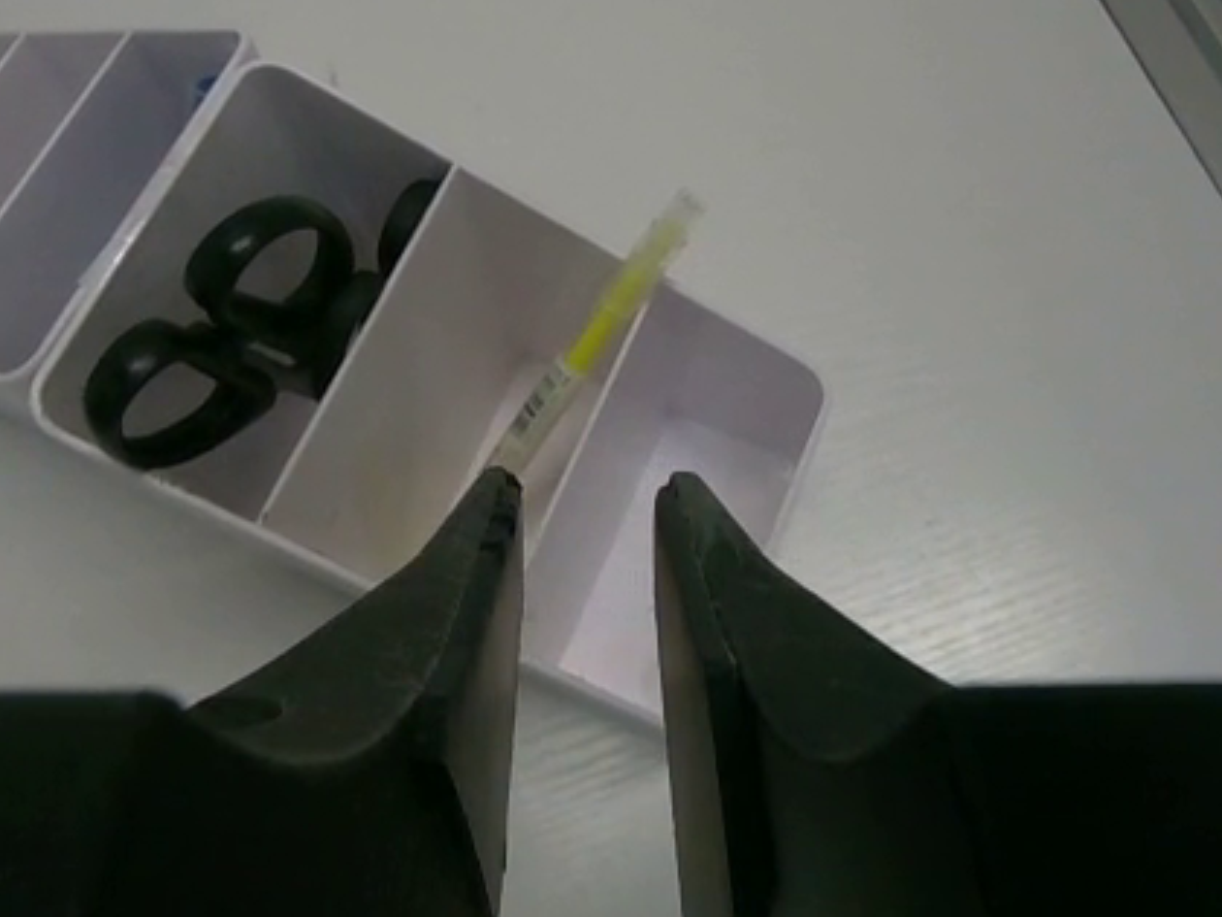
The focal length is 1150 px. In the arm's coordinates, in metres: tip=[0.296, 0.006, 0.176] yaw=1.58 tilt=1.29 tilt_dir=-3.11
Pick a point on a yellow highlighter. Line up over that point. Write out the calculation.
Yellow highlighter: pixel (661, 240)
Spot straight below the gripper: (664, 696)
Offset right in the picture ≈ 0.008 m
Offset up in the picture ≈ 0.087 m
Picture right, in the arm's axes = (cos(yaw), sin(yaw)) = (cos(1.58), sin(1.58)) = (-0.009, 1.000)
Picture up, in the arm's axes = (-sin(yaw), cos(yaw)) = (-1.000, -0.009)
Move = offset right * picture right + offset up * picture up = 0.008 * (-0.009, 1.000) + 0.087 * (-1.000, -0.009) = (-0.087, 0.007) m
Target = tip + move = (0.296, 0.006) + (-0.087, 0.007) = (0.209, 0.013) m
Distance to move = sqrt((-0.087)^2 + 0.007^2) = 0.087 m
Lined up before the move (within 0.02 m)? 0.087 >= 0.02, so no
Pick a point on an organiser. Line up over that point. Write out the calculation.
Organiser: pixel (21, 211)
Spot straight below the gripper: (664, 696)
Offset right in the picture ≈ -0.145 m
Offset up in the picture ≈ 0.100 m
Picture right, in the arm's axes = (cos(yaw), sin(yaw)) = (cos(1.58), sin(1.58)) = (-0.009, 1.000)
Picture up, in the arm's axes = (-sin(yaw), cos(yaw)) = (-1.000, -0.009)
Move = offset right * picture right + offset up * picture up = -0.145 * (-0.009, 1.000) + 0.100 * (-1.000, -0.009) = (-0.099, -0.146) m
Target = tip + move = (0.296, 0.006) + (-0.099, -0.146) = (0.197, -0.140) m
Distance to move = sqrt((-0.099)^2 + (-0.146)^2) = 0.176 m
Lined up before the move (within 0.02 m)? 0.176 >= 0.02, so no
